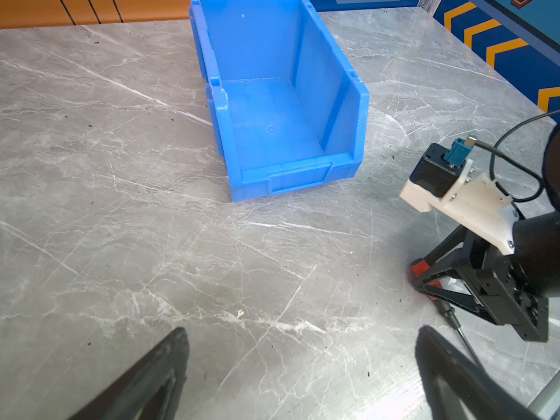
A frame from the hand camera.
Input: can u tell if the blue bin at x=289, y=177 is left or right of gripper
Output: Left, that's it.
Input: How far does the hand need to go straight ahead to be even with the blue bin at x=289, y=177?
Output: Roughly 18.6 cm ahead of the tips.
